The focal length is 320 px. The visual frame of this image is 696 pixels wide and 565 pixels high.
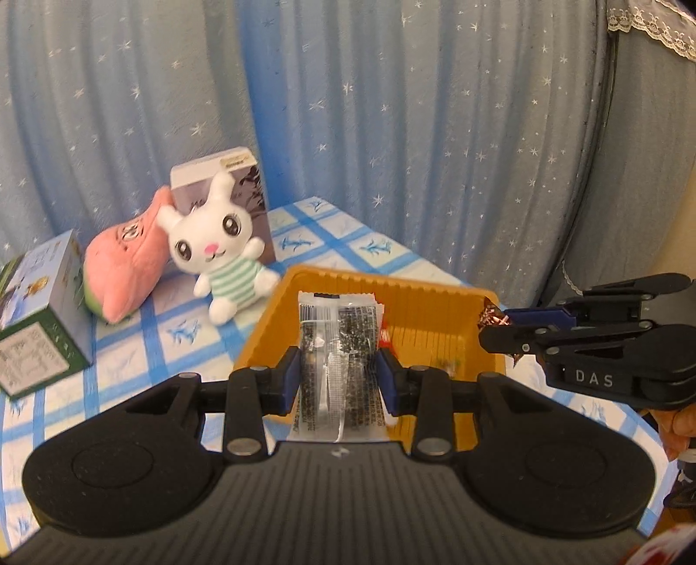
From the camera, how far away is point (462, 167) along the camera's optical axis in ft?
2.825

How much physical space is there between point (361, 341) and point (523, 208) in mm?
1139

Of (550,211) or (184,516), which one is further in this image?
(550,211)

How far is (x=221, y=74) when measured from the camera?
1.627ft

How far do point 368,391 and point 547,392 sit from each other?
12.49 inches

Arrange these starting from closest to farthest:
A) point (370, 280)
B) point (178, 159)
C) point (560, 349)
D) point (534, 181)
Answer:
point (560, 349)
point (370, 280)
point (178, 159)
point (534, 181)

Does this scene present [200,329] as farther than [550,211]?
No

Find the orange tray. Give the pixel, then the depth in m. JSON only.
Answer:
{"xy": [394, 287], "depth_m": 0.398}

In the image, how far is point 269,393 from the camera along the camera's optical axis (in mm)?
94

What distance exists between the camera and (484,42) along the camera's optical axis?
64.2 centimetres

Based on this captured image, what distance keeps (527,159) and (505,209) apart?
0.207 metres

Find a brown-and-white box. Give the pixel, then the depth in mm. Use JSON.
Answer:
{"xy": [235, 174], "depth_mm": 440}

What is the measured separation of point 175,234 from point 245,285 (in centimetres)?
12.1

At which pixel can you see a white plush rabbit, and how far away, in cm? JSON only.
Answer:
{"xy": [220, 257], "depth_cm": 40.9}

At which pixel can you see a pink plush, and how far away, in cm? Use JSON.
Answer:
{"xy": [126, 270], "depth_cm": 41.0}

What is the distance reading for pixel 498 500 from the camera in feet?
0.136

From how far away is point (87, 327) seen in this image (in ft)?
1.336

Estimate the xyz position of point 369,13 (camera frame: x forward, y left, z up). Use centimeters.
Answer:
(51.9, -6.3, 55.4)

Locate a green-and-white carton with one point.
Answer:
[39,322]

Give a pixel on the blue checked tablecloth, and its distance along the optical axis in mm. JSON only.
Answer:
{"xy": [348, 244], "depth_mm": 584}

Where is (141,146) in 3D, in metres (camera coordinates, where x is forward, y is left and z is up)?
(0.568, 0.429, 0.279)

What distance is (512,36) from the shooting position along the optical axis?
2.032 feet

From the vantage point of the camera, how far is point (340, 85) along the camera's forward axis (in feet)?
1.962
